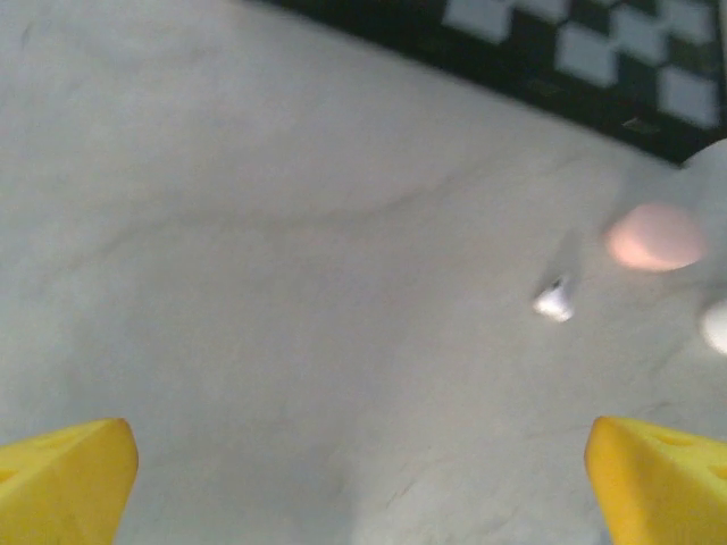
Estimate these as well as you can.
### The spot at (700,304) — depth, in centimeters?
The spot at (700,304) sits about 30.1 cm away.

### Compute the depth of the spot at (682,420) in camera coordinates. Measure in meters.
Roughly 0.268 m from the viewpoint.

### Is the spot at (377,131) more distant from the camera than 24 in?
No.

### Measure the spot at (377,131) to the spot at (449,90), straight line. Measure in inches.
About 2.7 in.

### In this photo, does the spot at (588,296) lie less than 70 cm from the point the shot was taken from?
Yes.

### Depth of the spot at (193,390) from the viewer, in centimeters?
Around 21.3 cm.

